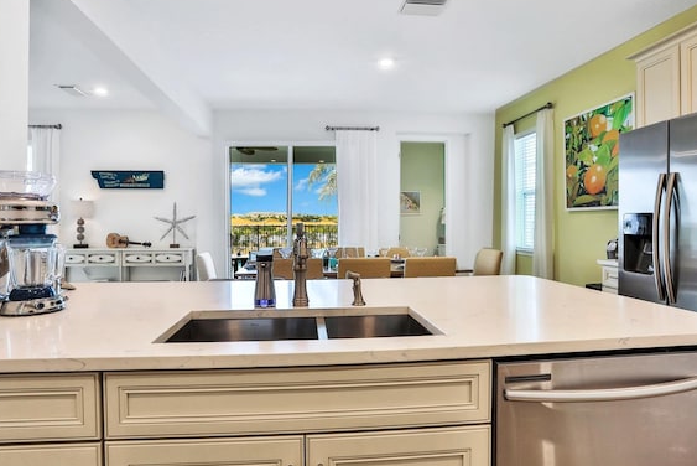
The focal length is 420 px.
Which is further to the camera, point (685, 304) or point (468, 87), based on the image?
point (468, 87)

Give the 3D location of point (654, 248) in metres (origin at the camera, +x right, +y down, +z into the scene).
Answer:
(1.62, 0.08, 2.30)

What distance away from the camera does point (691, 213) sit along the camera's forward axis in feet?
7.02

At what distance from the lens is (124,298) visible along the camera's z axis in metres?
1.55

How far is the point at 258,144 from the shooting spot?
225 inches

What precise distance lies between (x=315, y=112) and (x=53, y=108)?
339cm

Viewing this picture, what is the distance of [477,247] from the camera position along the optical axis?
19.7 ft

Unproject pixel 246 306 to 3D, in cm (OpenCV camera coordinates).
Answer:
(-34, 25, 143)

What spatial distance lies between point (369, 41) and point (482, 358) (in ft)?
10.2

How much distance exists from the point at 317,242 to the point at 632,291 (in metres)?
3.99

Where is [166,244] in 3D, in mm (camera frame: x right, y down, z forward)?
(-2458, 156, 5669)

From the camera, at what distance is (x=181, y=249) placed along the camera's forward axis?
5362 millimetres

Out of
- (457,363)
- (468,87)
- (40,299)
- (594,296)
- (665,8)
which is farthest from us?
(468,87)

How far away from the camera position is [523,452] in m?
1.03

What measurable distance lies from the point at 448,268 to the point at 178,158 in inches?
159

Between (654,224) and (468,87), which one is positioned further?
(468,87)

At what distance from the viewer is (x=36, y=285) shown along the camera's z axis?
1282 millimetres

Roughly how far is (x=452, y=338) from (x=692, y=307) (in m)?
1.81

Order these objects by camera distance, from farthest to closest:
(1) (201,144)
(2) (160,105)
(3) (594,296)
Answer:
(1) (201,144) > (2) (160,105) > (3) (594,296)

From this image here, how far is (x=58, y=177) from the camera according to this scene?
5.48 meters

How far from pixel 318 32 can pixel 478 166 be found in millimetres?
3419

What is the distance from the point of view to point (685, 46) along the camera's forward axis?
98.7 inches

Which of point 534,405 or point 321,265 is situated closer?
point 534,405
